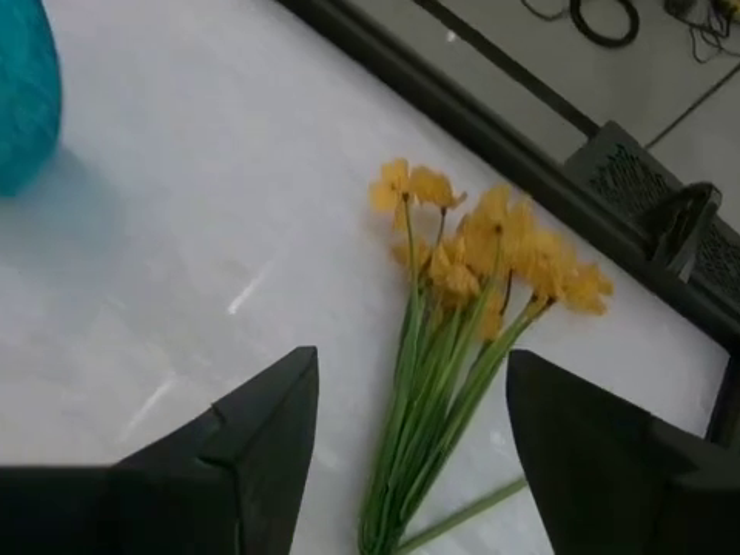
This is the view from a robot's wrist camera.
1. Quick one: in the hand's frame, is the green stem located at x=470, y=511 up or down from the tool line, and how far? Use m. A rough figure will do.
down by 0.13 metres
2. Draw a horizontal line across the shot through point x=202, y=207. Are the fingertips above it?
no
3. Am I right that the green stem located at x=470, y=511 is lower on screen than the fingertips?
yes
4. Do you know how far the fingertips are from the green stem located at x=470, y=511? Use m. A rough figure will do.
0.16 metres
